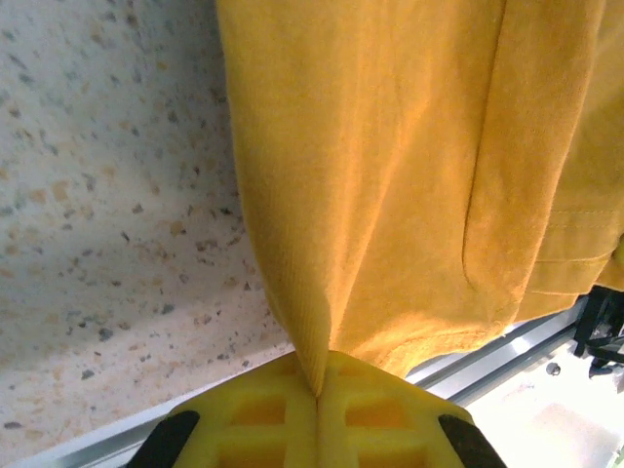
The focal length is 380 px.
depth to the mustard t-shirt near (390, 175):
12 centimeters
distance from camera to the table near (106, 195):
9 centimeters
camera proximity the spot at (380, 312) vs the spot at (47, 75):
The spot at (47, 75)
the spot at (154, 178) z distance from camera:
9 centimeters
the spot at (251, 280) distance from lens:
12 centimeters
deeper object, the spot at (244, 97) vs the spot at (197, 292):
The spot at (197, 292)
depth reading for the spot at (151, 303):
10 centimeters
